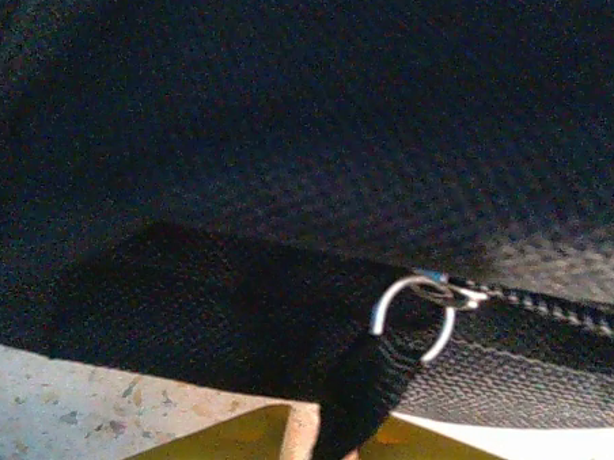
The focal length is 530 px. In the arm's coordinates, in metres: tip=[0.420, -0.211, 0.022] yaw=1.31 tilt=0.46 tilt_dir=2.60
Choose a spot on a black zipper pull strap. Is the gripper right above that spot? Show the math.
Black zipper pull strap: pixel (353, 399)
Going straight down, the gripper lands at: (319, 436)
Error right in the picture ≈ 0.005 m
Error up in the picture ≈ 0.010 m
Picture right, in the arm's axes = (cos(yaw), sin(yaw)) = (cos(1.31), sin(1.31)) = (0.258, 0.966)
Picture up, in the arm's axes = (-sin(yaw), cos(yaw)) = (-0.966, 0.258)
Move = error right × picture right + error up × picture up = 0.005 × (0.258, 0.966) + 0.010 × (-0.966, 0.258) = (-0.008, 0.007) m
New position = tip + move = (0.420, -0.211) + (-0.008, 0.007) = (0.412, -0.204) m
Length of the move = √((-0.008)² + 0.007²) = 0.011 m
Lined up (within 0.02 m)? 0.011 < 0.02, so yes
